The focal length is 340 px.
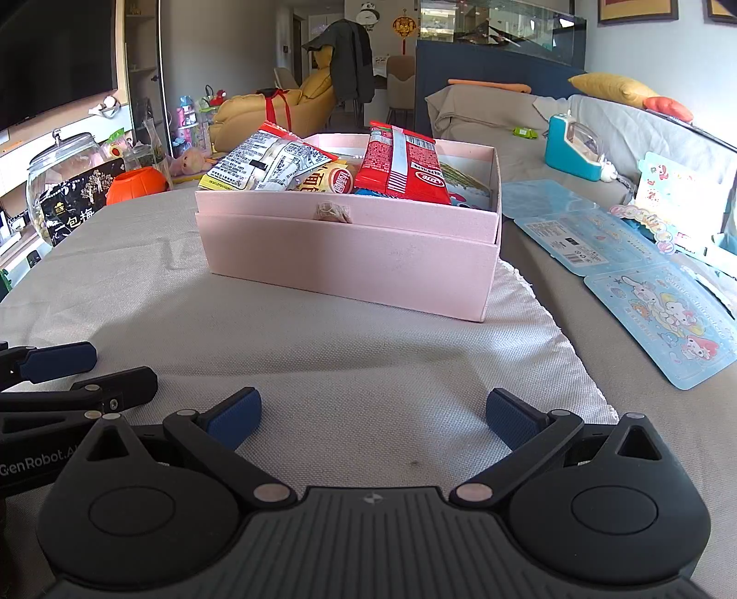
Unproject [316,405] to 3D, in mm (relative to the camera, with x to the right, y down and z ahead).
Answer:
(-26, 43, 151)

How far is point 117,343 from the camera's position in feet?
0.588

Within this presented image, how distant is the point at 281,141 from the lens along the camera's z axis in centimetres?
21.9

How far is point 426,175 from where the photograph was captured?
0.221 m

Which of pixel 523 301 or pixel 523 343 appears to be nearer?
pixel 523 343

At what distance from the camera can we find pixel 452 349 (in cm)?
17.7

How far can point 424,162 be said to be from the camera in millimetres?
238

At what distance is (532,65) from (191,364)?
2000mm

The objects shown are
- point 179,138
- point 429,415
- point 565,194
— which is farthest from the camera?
point 179,138

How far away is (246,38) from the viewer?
308.7 centimetres

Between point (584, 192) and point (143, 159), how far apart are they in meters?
1.077

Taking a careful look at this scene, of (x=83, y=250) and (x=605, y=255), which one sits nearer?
(x=83, y=250)

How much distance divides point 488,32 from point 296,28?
185.16 inches

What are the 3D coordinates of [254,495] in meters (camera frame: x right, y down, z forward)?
(-0.022, 0.034, 0.054)

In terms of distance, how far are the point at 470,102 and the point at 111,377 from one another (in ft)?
5.611

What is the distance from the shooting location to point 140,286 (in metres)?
0.229

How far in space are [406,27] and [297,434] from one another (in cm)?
563.2

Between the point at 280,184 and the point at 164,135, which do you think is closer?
the point at 280,184

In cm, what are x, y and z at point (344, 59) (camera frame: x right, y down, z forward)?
(-15.0, -131.9, 144.5)

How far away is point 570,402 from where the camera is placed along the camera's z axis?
143mm

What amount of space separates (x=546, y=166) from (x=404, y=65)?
230.3cm

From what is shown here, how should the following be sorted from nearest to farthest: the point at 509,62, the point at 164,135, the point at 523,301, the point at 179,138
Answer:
the point at 523,301, the point at 509,62, the point at 164,135, the point at 179,138

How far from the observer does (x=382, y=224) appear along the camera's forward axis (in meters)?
0.175
